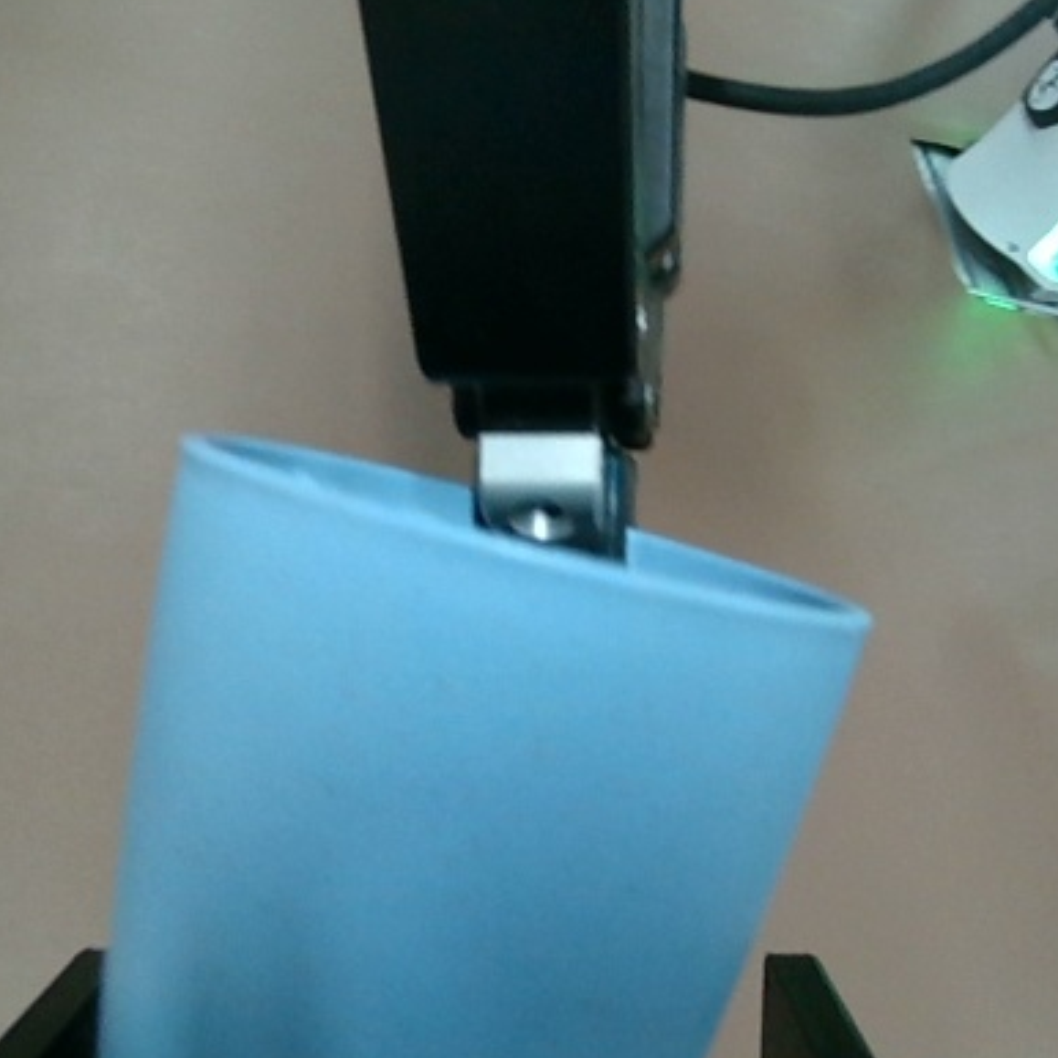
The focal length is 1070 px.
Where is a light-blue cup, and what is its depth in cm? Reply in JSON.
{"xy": [472, 785], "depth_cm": 10.9}
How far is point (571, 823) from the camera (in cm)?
11.1
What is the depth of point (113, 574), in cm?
48.8
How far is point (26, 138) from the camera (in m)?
0.613
